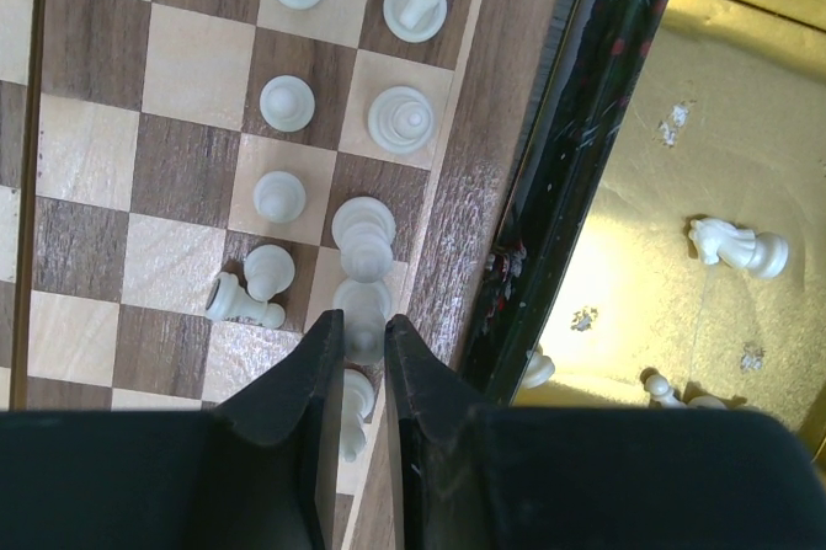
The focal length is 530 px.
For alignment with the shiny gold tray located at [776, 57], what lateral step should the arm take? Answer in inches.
right 5.7 inches
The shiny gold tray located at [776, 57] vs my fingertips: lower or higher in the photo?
higher
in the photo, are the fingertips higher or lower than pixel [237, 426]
higher
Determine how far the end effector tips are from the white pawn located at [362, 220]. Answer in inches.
roughly 1.3 inches
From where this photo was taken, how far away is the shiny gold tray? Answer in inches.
roughly 7.3 inches
